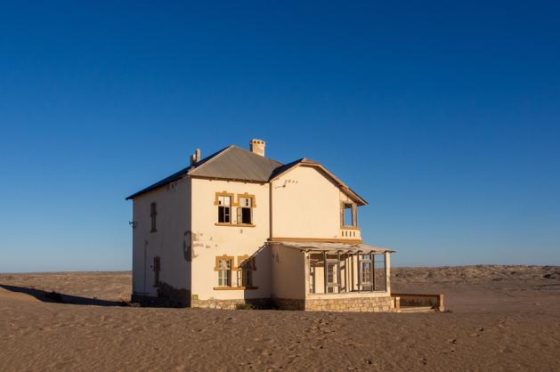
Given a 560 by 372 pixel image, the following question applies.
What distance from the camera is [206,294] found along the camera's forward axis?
2623 cm

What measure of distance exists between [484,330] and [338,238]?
1216cm

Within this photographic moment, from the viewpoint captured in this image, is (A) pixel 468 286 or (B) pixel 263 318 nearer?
(B) pixel 263 318

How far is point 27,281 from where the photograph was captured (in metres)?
60.8

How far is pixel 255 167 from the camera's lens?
29.3 meters

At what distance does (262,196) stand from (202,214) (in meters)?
3.42

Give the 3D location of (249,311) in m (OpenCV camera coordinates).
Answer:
(-1.19, 4.94, 22.22)

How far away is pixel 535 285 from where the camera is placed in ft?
189

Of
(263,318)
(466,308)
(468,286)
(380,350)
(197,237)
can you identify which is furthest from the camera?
(468,286)

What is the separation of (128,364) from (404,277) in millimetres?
58582

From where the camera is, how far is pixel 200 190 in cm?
2680

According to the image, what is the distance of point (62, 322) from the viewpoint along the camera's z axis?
18.4 m

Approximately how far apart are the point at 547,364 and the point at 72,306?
1770 cm

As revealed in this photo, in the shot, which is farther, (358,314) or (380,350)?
(358,314)

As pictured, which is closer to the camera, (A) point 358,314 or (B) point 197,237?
(A) point 358,314

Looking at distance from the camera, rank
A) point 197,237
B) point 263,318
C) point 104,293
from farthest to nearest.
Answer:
point 104,293 → point 197,237 → point 263,318

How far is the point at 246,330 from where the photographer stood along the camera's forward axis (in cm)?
1784

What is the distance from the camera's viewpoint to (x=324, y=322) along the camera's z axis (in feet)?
64.3

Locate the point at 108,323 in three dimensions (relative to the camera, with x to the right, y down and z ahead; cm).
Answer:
(-561, 449, 1848)

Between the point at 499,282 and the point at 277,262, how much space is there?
41909mm

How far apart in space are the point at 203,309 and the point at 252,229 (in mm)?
5578

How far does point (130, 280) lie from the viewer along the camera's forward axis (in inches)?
2485

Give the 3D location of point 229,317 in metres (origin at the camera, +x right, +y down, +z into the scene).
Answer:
(-1.79, 4.64, 20.02)
